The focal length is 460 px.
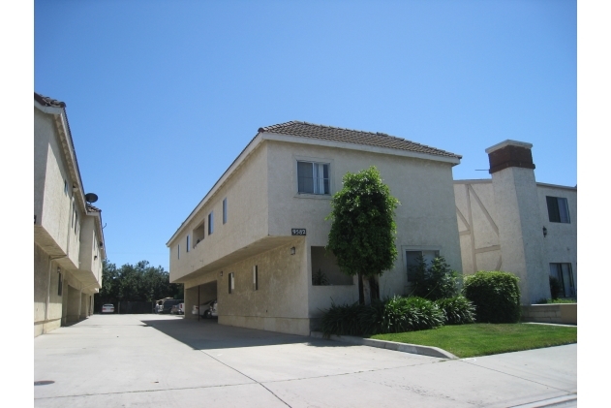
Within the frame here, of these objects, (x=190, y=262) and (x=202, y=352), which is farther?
(x=190, y=262)

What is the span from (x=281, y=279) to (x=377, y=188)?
5.06 m

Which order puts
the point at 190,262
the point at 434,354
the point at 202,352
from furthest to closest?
the point at 190,262
the point at 202,352
the point at 434,354

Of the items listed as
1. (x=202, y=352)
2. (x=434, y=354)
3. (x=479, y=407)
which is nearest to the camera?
(x=479, y=407)

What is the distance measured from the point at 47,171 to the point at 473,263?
16839 millimetres

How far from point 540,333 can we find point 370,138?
9149mm

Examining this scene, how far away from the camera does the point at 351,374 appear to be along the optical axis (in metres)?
7.88

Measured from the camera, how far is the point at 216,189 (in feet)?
69.3

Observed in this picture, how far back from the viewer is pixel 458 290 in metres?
16.0

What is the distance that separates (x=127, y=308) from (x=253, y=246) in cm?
6028

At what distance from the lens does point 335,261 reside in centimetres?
1702

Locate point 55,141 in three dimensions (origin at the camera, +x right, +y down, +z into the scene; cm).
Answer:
(-691, -174, 1283)

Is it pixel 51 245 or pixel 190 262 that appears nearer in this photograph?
pixel 51 245

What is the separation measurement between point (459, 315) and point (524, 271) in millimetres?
4339

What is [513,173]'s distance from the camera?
58.1 feet

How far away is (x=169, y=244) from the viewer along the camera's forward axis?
3928cm

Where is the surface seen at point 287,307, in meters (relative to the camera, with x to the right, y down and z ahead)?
(-0.64, 3.61, 16.16)

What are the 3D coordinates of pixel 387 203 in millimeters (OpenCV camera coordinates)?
(2510, -30, 14156)

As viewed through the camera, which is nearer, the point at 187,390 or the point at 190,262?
the point at 187,390

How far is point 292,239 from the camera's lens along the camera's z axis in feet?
50.2

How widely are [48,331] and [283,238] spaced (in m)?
11.1

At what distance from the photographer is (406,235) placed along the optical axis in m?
16.6

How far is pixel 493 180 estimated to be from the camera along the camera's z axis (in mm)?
18484
